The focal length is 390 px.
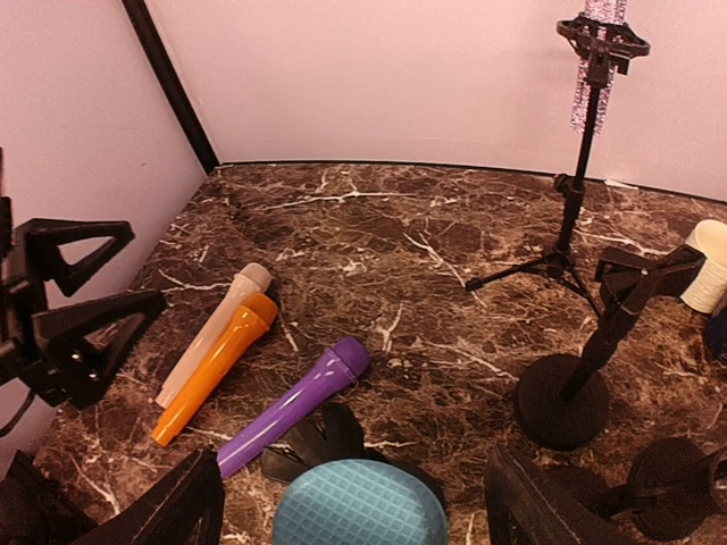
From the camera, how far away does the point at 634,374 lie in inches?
14.12

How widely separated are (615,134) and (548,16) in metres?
0.224

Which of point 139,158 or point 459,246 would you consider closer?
point 459,246

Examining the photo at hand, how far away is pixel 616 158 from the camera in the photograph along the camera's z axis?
0.538 m

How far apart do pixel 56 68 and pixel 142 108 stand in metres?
0.212

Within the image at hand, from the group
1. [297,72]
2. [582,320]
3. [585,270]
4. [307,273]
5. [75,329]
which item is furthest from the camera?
[297,72]

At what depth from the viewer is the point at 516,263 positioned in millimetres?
493

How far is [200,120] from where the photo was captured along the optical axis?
0.762m

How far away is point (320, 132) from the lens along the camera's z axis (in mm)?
702

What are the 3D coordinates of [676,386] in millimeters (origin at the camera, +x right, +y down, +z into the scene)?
(378, 132, 333)

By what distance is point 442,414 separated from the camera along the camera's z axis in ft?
1.278

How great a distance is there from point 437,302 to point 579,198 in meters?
0.216

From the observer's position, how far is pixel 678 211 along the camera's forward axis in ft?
1.588

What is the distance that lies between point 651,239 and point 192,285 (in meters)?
0.720

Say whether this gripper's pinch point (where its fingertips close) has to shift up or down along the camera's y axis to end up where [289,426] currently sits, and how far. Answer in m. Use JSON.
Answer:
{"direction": "down", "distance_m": 0.113}

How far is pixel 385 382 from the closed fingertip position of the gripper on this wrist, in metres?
0.343

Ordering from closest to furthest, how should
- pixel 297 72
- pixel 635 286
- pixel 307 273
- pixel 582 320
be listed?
1. pixel 635 286
2. pixel 582 320
3. pixel 307 273
4. pixel 297 72

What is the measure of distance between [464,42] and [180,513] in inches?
24.12

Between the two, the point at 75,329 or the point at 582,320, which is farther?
the point at 582,320

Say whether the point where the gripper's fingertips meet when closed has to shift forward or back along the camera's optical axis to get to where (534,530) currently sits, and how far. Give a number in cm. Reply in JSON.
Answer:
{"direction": "back", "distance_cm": 2.9}

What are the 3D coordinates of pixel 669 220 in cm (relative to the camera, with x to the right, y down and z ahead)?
(50.8, -8.4, 47.8)

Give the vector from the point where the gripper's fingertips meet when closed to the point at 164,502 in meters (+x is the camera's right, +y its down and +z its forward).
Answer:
(-0.039, -0.006, -0.030)

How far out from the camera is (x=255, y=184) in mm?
728

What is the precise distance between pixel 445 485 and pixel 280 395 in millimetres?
215

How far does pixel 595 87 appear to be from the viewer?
0.854 feet

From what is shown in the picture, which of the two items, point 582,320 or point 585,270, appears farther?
point 585,270

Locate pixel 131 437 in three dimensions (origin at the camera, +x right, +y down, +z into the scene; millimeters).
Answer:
(-297, 220, 432)
